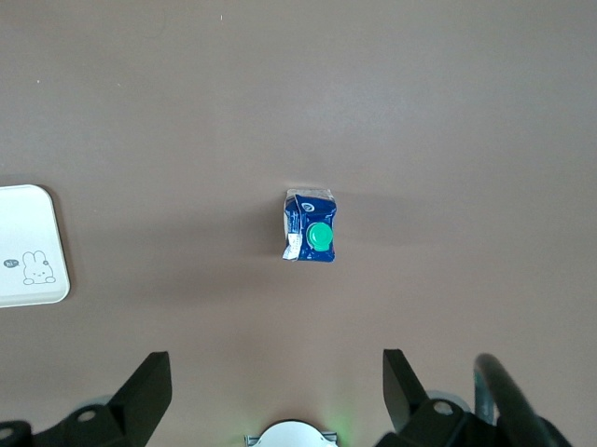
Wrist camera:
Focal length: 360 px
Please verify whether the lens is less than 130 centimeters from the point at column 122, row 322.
Yep
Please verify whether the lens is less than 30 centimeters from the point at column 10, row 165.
Nope
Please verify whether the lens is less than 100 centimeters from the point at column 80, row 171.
Yep
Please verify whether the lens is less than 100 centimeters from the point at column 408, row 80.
Yep
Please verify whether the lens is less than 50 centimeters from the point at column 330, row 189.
Nope
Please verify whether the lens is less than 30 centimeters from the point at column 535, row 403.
Nope
